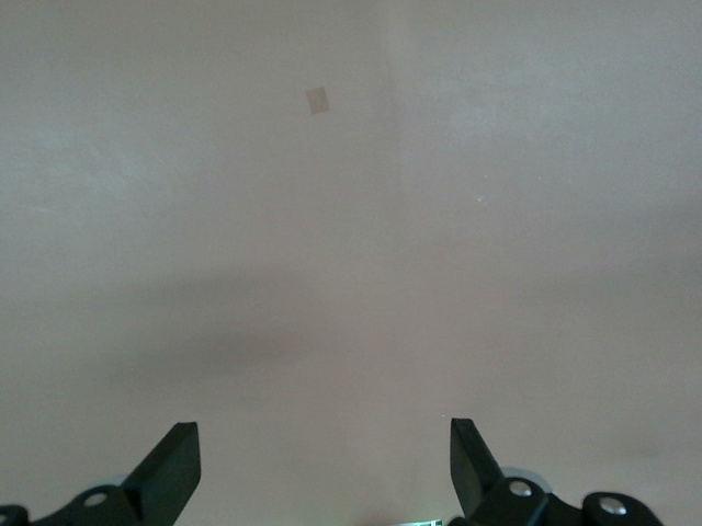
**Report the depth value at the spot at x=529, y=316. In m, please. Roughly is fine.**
0.60 m.

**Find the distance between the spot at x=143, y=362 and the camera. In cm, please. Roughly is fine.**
The camera is 60 cm from the spot at x=143, y=362.

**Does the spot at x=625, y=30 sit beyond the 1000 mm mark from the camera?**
no

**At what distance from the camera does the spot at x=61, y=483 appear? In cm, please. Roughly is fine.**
Its depth is about 64 cm.

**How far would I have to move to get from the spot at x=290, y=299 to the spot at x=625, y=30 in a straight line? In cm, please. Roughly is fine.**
My estimate is 55 cm.

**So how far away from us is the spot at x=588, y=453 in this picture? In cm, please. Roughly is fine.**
64 cm, roughly.

